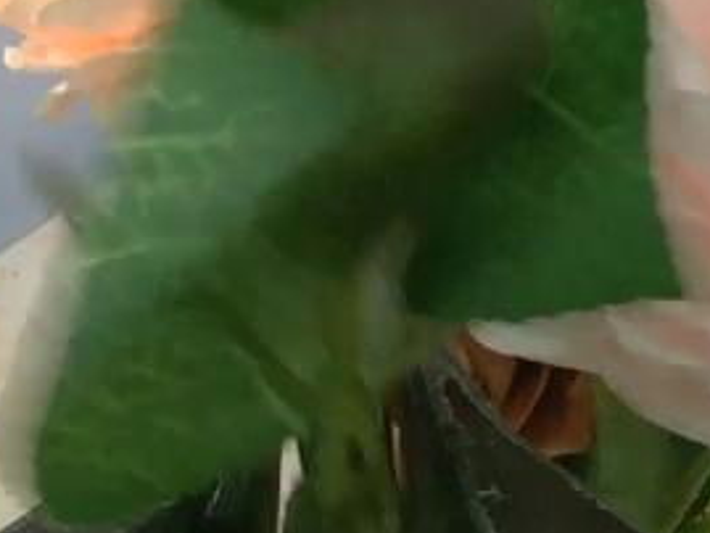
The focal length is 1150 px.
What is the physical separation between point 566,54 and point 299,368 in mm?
35

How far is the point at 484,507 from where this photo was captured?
0.300 ft

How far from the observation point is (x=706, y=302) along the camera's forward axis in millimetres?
103

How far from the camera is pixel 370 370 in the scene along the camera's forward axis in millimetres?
106

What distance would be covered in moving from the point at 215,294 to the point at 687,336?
0.04 metres

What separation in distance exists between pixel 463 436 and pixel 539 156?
0.03 meters

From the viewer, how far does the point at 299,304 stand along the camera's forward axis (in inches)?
3.67

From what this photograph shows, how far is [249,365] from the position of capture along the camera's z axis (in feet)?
0.30

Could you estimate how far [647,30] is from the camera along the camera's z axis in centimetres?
9.7

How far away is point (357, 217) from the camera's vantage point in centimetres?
9.2

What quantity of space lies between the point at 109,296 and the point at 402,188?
26 millimetres

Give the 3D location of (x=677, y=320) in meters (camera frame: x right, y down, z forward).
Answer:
(0.029, 0.005, 0.104)

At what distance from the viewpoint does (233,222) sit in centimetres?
8.3

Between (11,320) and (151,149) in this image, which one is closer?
(151,149)

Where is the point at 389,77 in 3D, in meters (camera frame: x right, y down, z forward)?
(0.003, -0.015, 0.087)

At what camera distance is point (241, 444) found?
9.4 cm

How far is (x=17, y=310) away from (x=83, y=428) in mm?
591

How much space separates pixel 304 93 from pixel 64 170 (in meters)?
0.71

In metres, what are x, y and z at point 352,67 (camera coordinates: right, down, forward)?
(0.000, -0.015, 0.088)
